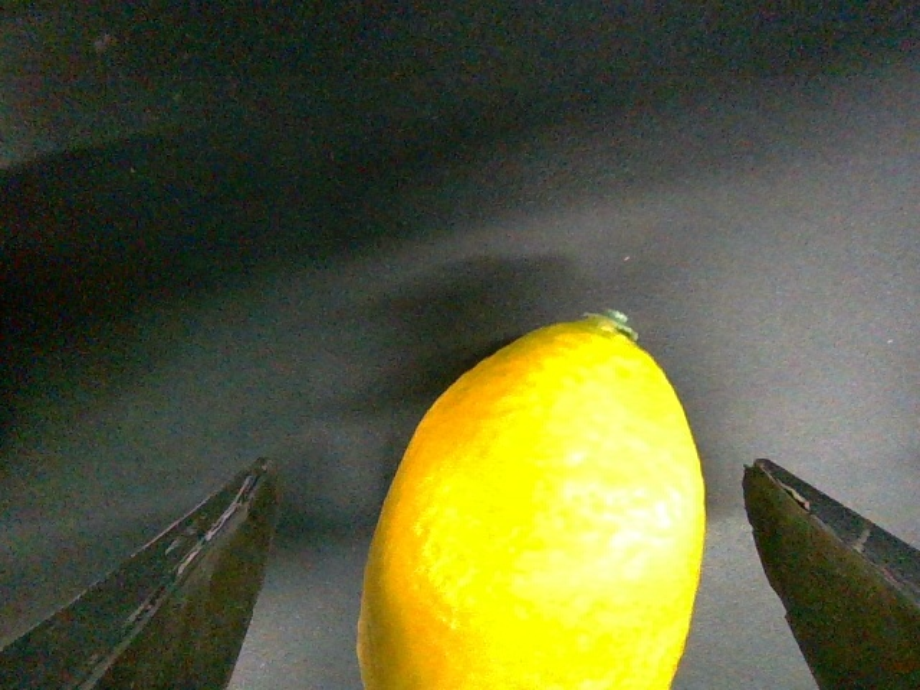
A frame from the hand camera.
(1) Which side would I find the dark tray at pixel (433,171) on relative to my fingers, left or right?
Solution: left
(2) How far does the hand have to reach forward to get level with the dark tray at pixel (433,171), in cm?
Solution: 4.9 centimetres
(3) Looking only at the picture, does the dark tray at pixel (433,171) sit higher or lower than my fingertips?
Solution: higher
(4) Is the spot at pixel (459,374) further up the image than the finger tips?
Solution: yes
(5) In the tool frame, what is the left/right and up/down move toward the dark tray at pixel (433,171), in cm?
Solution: left by 1.4 centimetres and up by 4.2 centimetres
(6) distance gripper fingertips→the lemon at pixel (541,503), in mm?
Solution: 24 millimetres
